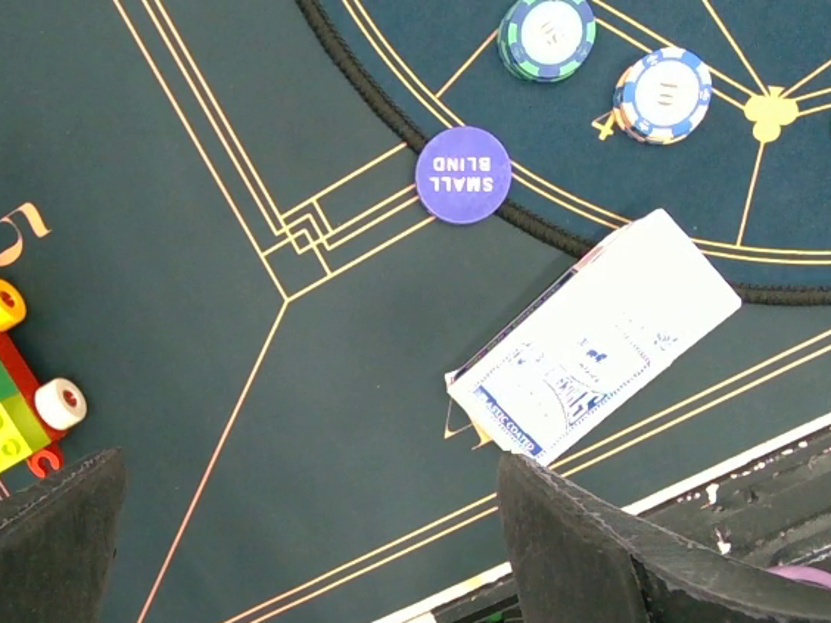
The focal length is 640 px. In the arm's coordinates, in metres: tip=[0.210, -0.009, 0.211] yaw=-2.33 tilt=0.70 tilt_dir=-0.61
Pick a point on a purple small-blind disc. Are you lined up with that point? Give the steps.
Purple small-blind disc: at (461, 162)
Spot straight below the gripper: (371, 348)
Gap right in the picture ≈ 0.045 m
Gap up in the picture ≈ 0.095 m
Picture right, in the arm's axes = (cos(yaw), sin(yaw)) = (cos(-2.33), sin(-2.33)) = (-0.688, -0.725)
Picture up, in the arm's axes = (-sin(yaw), cos(yaw)) = (0.725, -0.688)
Move = gap right × picture right + gap up × picture up = 0.045 × (-0.688, -0.725) + 0.095 × (0.725, -0.688) = (0.038, -0.098) m
New position = tip + move = (0.210, -0.009) + (0.038, -0.098) = (0.248, -0.107) m
Length of the move = √(0.038² + (-0.098)²) = 0.105 m
Lined up (within 0.02 m)? 0.105 ≥ 0.02, so no
